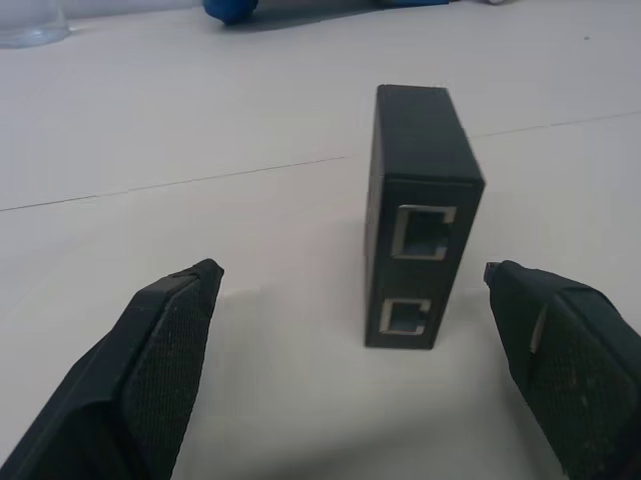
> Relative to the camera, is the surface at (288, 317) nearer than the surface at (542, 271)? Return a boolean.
false
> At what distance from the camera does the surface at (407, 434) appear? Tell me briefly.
The camera is separated from the surface at (407, 434) by 8.8 cm.
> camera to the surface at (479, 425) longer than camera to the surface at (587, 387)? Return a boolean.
true
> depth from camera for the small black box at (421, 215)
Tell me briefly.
The estimated depth of the small black box at (421, 215) from the camera is 7.9 cm.
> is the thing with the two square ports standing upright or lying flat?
standing upright
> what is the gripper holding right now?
nothing
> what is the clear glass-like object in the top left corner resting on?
the white table
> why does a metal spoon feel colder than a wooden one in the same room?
metal conducts heat away from your hand faster than wood does.
